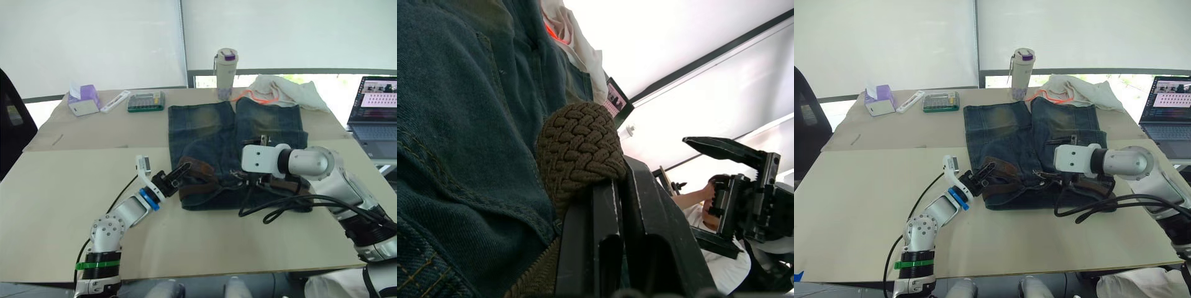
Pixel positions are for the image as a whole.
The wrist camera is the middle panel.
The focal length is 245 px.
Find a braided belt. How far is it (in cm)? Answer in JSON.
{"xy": [580, 149], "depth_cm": 7.6}
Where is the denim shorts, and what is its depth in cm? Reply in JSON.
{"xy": [459, 130], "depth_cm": 14.5}
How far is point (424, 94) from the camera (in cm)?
13.2
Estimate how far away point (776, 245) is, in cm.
20.8
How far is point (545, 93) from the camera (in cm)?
29.5
